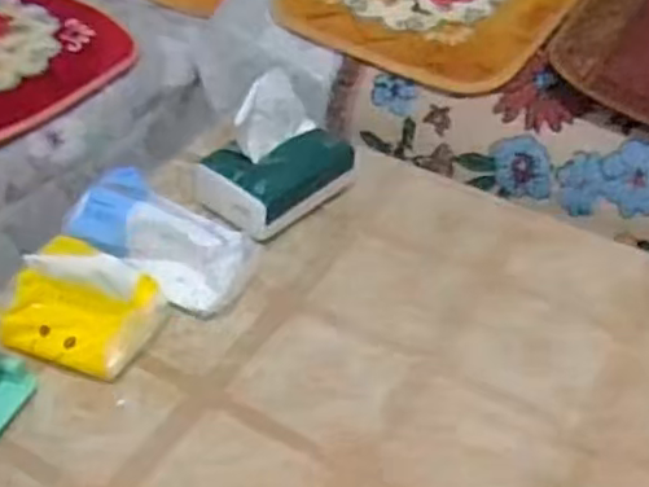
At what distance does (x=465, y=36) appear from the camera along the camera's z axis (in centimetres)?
114.2

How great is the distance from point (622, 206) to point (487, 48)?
27.8cm

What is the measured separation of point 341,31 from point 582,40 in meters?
0.322

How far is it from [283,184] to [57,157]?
19.12 inches

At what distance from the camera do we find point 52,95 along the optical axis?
108.6 centimetres

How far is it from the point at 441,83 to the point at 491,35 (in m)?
0.101

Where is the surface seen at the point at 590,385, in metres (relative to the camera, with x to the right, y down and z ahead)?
(0.189, 0.101, 0.596)

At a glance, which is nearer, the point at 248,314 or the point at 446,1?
the point at 248,314

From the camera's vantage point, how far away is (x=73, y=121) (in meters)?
1.092

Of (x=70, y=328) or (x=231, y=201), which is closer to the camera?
(x=70, y=328)

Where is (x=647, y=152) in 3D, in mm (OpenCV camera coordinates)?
(389, -110, 1013)

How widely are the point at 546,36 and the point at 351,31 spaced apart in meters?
0.262

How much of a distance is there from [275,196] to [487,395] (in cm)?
24.0

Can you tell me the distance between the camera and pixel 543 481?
54.3 cm

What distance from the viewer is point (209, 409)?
584mm

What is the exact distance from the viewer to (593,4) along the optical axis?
3.746 feet

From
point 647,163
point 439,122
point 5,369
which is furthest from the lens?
point 439,122

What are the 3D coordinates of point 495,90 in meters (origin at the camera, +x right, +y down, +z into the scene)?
(0.222, -0.200, 1.086)

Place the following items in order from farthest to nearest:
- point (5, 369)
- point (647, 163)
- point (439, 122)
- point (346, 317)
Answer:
point (439, 122), point (647, 163), point (346, 317), point (5, 369)

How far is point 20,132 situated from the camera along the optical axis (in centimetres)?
104.5

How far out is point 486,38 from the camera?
1.133 meters

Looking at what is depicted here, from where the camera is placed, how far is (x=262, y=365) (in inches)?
24.08

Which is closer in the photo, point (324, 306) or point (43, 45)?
point (324, 306)
